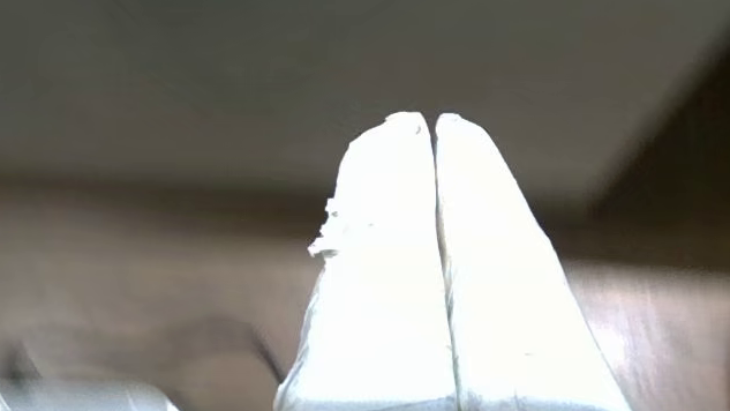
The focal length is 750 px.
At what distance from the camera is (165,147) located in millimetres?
808

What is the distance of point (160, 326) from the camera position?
97.3cm

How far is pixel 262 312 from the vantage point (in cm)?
97.4

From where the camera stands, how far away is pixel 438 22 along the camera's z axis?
0.53 metres

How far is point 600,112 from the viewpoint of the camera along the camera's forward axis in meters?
0.64

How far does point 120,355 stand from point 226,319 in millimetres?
143

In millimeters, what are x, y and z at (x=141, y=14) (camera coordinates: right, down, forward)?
(-165, -141, 544)

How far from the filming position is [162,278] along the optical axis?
3.253 feet

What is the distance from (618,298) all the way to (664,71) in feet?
1.53

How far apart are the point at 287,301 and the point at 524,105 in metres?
0.47

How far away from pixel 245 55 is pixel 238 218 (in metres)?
0.44

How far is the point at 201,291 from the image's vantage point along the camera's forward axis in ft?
3.23

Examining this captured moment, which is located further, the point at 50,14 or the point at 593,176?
the point at 593,176

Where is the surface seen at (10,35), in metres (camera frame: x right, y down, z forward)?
(-0.287, -0.138, 0.597)

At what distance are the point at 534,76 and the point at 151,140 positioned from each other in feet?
1.35

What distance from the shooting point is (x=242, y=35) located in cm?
56.2

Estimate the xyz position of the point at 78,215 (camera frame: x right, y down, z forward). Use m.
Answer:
(-0.393, 0.013, 1.021)

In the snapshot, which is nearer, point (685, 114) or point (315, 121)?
point (315, 121)

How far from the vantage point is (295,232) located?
1.00 metres

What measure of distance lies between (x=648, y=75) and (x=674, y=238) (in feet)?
1.55

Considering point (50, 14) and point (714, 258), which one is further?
point (714, 258)
